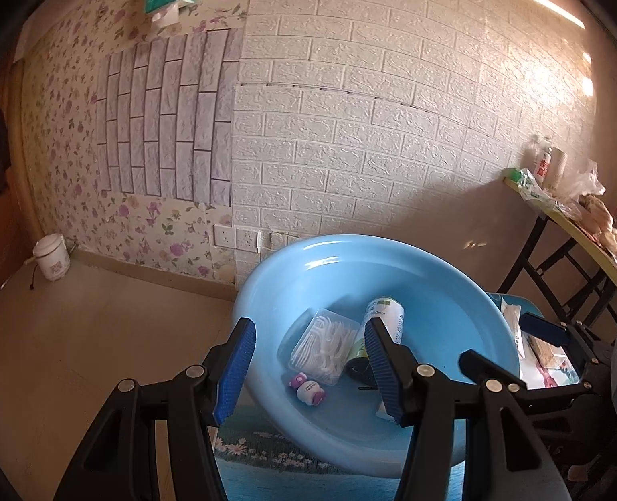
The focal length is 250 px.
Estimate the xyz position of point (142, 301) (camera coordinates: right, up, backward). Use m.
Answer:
(-0.784, -0.233, -0.955)

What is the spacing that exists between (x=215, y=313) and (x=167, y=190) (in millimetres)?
535

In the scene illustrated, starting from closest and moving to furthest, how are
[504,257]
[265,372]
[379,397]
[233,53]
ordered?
[265,372], [379,397], [233,53], [504,257]

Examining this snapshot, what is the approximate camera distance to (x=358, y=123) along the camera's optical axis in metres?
0.609

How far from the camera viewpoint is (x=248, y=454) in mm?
148

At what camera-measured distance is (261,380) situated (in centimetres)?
12.4

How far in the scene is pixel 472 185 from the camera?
0.651 metres

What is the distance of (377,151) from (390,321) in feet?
1.817

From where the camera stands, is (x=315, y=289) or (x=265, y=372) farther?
(x=315, y=289)

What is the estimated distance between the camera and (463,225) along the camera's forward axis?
0.730m

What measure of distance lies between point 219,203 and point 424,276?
70.2 centimetres

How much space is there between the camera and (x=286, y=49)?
0.505 meters

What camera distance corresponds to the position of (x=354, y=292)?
294mm

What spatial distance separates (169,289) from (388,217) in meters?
1.010

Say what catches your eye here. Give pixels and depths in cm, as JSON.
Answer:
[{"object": "small pink-capped bottle", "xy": [309, 388], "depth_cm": 19.4}]

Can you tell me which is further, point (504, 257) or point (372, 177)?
point (504, 257)

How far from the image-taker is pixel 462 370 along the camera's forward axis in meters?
0.122

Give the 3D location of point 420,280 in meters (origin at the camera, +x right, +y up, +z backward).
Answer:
(0.135, -0.035, -0.274)
